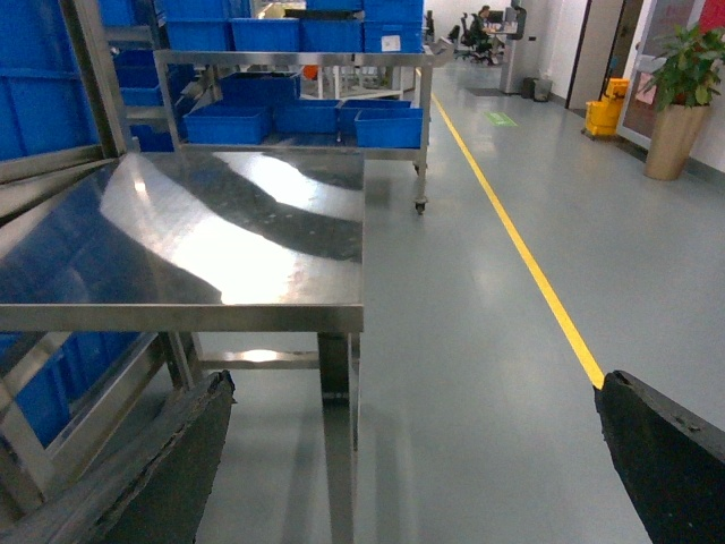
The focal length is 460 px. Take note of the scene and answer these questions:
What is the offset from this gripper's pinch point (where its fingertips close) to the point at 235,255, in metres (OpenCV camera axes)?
(-0.188, -0.059, 0.507)

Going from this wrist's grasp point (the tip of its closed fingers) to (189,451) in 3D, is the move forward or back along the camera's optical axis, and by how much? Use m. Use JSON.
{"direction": "back", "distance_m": 0.021}

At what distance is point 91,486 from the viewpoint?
0.067 m

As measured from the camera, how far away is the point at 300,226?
2.271 feet

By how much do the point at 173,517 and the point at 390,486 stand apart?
1211 millimetres

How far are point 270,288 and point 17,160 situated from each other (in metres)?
0.601

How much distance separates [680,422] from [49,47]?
1.159m

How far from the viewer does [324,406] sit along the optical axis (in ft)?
1.936

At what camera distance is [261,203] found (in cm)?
77.4

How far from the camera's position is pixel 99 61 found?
36.28 inches

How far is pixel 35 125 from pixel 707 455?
110.4cm

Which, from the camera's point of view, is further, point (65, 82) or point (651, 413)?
point (65, 82)

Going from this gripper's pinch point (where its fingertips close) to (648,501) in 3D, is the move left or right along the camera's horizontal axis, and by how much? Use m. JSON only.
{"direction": "right", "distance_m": 0.043}

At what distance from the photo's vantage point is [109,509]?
0.062m

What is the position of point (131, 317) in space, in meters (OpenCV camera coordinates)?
(-0.267, 0.040, 0.510)

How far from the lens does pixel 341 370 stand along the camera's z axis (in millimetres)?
557

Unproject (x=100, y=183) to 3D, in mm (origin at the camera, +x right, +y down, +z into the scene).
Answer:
(-512, -190, 862)

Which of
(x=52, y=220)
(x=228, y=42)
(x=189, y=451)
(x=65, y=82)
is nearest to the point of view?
(x=189, y=451)

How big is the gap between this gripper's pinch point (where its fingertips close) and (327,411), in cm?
52.1

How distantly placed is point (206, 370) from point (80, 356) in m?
0.351

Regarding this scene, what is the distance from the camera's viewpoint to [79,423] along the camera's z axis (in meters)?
0.974

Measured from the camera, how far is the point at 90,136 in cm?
102.1

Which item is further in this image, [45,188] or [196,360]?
[196,360]

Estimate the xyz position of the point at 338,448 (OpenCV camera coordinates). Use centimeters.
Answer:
(-4.4, 23.4, 64.1)

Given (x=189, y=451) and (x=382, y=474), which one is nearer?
(x=189, y=451)

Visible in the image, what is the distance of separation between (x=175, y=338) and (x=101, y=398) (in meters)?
0.266

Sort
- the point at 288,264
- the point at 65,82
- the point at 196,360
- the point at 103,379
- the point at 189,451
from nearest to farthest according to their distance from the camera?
the point at 189,451 < the point at 288,264 < the point at 65,82 < the point at 103,379 < the point at 196,360
